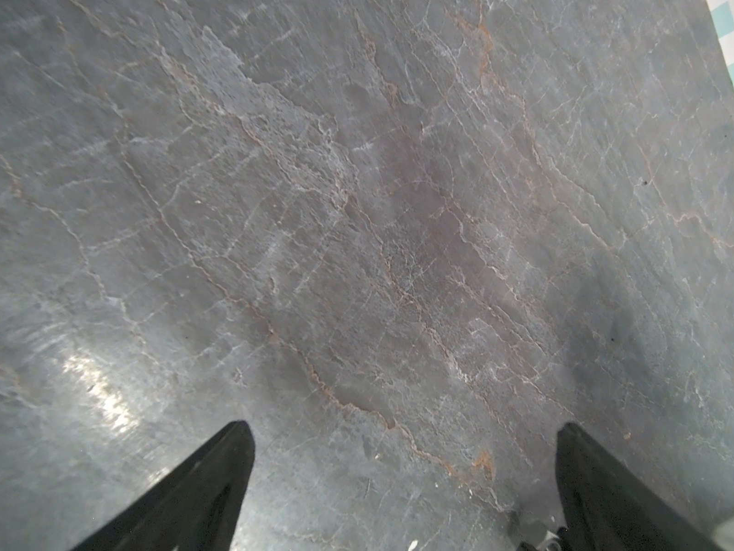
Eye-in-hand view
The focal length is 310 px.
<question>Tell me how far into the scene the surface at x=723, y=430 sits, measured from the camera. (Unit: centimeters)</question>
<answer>About 26.8 centimeters.</answer>
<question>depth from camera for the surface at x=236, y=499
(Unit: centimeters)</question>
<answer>About 9.5 centimeters.</answer>
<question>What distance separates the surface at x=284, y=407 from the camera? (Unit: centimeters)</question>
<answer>About 15.4 centimeters.</answer>
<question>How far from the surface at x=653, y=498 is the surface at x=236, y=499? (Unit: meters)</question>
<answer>About 0.106 meters.</answer>
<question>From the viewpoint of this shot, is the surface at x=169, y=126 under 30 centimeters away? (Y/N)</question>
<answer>Y.</answer>
